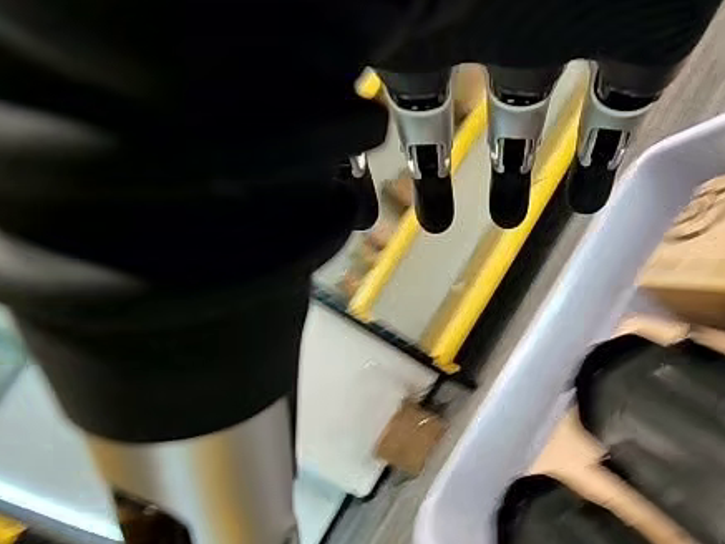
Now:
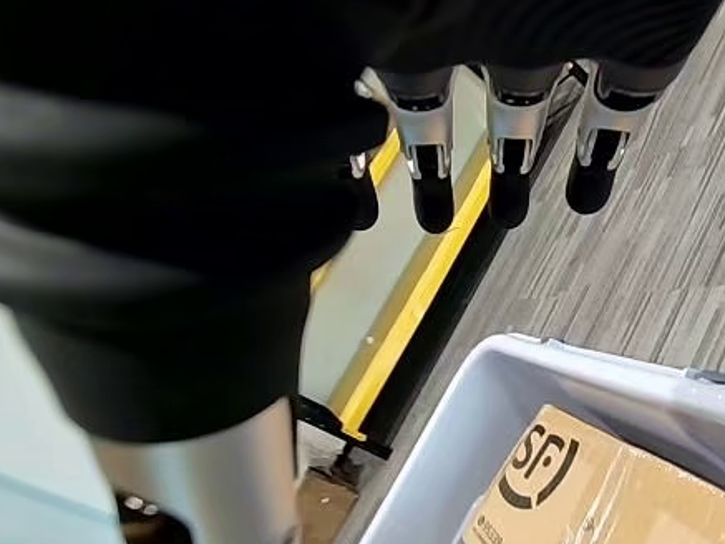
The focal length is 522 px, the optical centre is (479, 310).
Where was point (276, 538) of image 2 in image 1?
on the gripper
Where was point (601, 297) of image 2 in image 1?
hidden
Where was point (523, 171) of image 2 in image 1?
on the gripper
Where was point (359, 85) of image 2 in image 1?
on the gripper
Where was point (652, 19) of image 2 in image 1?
on the gripper
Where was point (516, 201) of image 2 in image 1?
on the gripper
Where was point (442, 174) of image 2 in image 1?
on the gripper
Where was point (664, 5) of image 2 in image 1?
on the gripper
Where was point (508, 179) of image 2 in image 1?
on the gripper
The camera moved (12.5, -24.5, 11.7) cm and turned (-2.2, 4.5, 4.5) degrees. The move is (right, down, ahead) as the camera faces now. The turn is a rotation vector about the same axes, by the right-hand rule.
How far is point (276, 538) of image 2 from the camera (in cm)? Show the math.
Match in image 1: it moves with the camera, so can't triangulate
Depth by eye ~ 7.6 cm
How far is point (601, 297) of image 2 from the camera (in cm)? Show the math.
Match in image 1: hidden, so can't triangulate
Depth by eye ~ 112.4 cm
